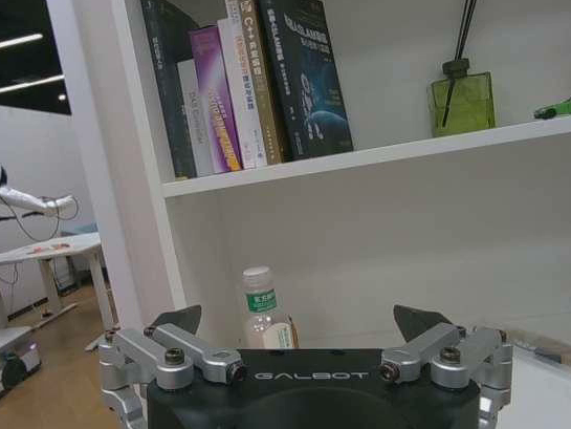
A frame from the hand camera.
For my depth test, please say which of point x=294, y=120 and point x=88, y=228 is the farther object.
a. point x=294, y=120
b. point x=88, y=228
b
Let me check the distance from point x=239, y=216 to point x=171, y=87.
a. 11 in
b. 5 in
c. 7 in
a
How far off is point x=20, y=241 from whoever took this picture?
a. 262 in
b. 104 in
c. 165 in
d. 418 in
c
